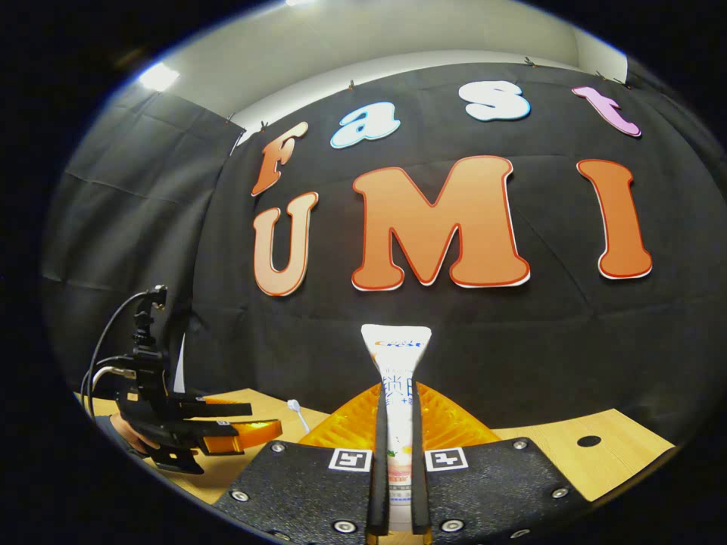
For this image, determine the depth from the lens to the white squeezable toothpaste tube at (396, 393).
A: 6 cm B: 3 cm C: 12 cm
C
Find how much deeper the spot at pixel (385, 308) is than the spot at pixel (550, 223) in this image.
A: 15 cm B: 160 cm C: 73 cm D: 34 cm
A
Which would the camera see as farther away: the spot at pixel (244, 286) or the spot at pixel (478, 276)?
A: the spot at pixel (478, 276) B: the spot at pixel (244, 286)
B
